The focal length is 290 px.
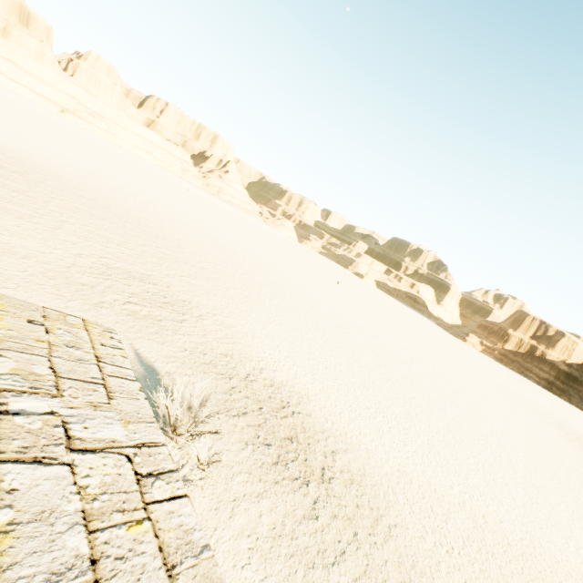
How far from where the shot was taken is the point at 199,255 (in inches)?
808

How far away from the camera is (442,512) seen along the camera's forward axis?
8.58 meters

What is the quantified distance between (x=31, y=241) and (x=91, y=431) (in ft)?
40.1

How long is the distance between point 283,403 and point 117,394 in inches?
313

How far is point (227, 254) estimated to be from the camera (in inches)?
1009

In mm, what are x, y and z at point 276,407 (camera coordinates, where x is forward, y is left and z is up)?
(9039, 466, -3602)

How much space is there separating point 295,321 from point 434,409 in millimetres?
9474

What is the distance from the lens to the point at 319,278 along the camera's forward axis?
44.4 m

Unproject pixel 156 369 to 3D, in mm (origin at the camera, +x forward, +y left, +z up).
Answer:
(7812, 3625, -2087)

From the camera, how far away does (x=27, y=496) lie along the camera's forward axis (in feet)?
4.06

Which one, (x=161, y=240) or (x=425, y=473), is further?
(x=161, y=240)

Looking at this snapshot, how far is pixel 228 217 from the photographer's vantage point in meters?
57.8

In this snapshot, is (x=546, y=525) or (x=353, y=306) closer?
(x=546, y=525)

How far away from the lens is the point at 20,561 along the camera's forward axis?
3.46 feet

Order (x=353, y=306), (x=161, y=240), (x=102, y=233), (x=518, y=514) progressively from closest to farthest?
(x=518, y=514)
(x=102, y=233)
(x=161, y=240)
(x=353, y=306)

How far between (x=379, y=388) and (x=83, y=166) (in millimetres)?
32883

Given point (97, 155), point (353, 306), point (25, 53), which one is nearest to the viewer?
point (353, 306)

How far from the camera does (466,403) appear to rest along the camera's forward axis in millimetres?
21812

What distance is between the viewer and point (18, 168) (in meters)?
17.4

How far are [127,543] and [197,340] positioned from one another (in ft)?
30.3

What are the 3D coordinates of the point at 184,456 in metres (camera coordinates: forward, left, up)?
(5.92, 2.17, -3.36)

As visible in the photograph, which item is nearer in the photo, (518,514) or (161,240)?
(518,514)

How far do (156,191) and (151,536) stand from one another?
141 feet
